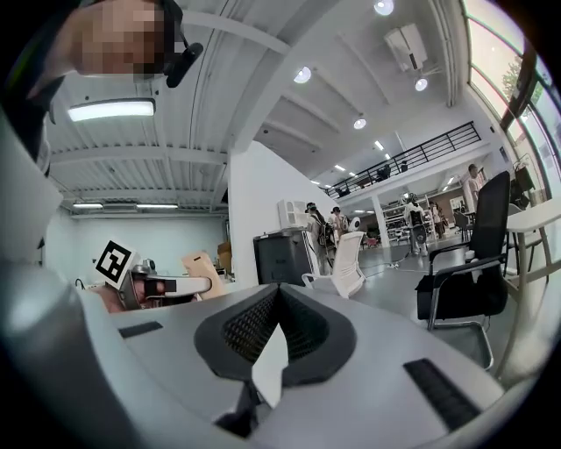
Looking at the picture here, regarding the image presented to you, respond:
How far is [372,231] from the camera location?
6.249 metres

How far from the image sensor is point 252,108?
1.191 m

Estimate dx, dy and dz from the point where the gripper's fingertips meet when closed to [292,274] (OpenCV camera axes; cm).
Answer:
(11.9, 50.7, 120.6)

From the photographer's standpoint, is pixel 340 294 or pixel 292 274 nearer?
pixel 340 294

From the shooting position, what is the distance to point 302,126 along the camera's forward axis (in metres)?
5.465

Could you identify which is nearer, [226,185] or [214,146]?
[214,146]

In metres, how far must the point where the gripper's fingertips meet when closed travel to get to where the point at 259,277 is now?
1.616

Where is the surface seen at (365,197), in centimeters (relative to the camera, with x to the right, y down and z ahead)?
(375.2, -102.7, 527.6)

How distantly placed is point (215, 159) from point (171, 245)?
334.9cm

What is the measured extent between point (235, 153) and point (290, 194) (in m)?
1.818

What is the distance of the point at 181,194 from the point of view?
10.137ft

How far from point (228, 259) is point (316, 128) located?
670.2 centimetres

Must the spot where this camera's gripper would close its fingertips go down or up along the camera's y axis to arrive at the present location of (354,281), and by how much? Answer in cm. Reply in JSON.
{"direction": "down", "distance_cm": 48.3}

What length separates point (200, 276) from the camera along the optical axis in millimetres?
194

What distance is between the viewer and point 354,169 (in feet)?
23.456

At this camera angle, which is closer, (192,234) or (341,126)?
(192,234)

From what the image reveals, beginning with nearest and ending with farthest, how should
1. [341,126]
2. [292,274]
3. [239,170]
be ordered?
[292,274], [239,170], [341,126]

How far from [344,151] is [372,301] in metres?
6.798

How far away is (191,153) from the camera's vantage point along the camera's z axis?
1852mm

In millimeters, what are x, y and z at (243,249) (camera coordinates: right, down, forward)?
(-472, 354, 1581)

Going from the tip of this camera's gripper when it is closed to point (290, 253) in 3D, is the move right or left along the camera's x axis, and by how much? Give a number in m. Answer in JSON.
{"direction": "right", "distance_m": 0.103}

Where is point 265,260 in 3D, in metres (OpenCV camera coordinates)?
(-0.193, 0.472, 1.518)

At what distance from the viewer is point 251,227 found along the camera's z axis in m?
1.702

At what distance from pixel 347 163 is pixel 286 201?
5942 mm

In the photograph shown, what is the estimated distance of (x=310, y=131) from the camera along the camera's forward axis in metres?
5.746

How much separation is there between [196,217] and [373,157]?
29.557 feet

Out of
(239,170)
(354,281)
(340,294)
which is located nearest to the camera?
(340,294)
